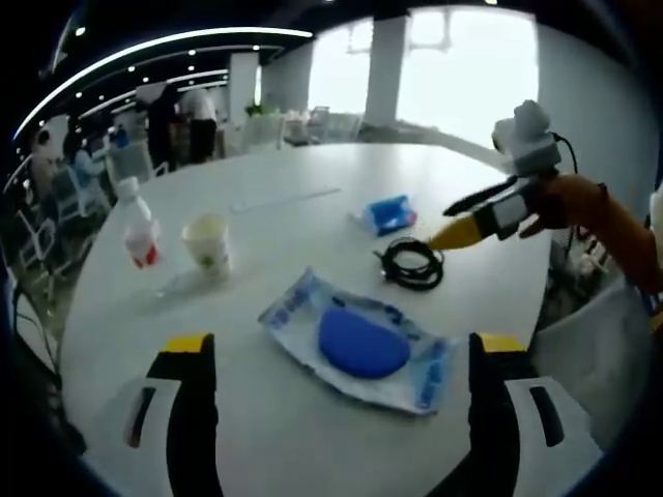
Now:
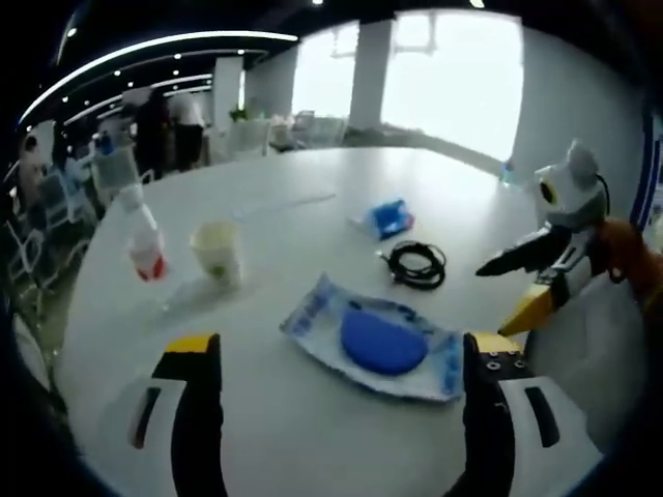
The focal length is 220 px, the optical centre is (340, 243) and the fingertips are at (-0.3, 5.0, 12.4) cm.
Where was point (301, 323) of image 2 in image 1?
[279, 316]
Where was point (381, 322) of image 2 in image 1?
[364, 322]
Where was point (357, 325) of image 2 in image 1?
[338, 323]
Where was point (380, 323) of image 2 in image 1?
[363, 323]
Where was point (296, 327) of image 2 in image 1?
[274, 320]
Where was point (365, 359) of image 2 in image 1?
[340, 360]
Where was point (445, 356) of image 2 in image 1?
[428, 365]
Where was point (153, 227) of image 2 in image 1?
[148, 218]
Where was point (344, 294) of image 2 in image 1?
[328, 290]
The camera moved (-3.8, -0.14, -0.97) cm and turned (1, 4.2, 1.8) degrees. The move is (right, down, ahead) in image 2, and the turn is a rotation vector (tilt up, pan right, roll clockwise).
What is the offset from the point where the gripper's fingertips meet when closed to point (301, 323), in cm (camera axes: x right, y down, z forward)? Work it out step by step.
Same point in image 1: (279, 316)
Lens distortion: small
Without the rotation = (279, 316) rotated by (-1, -4.2, -1.8) degrees = (263, 324)
Shift in x = 263 - 301 = -38 px
Pixels from centre = 263 - 340 = -77 px
Depth = (focal length × move right - pixels from centre × move ahead) / shift = (220 × (-3.8) - (-77) × (-0.97)) / (-38) = (-836 - 74.69) / (-38) = -910.69 / (-38) = 24.0 cm
Right of the camera ≈ -4.5 cm
Down from the camera ≈ 9.2 cm
From the fingertips = (right, down, depth) - fingertips = (-4.5, 9.2, 24.0) - (-0.3, 5.0, 12.4) = (-4.2, 4.2, 11.6) cm
Would closing now pinch that exact spot? no
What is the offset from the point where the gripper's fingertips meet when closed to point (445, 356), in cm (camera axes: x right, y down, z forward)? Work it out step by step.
Same point in image 1: (428, 365)
Lens distortion: too large to triangulate
Estimated depth ≈ 21.0 cm
Right of the camera ≈ 12.3 cm
Down from the camera ≈ 13.2 cm
From the fingertips = (right, down, depth) - fingertips = (12.3, 13.2, 21.0) - (-0.3, 5.0, 12.4) = (12.6, 8.2, 8.6) cm
Would closing now pinch that exact spot? no
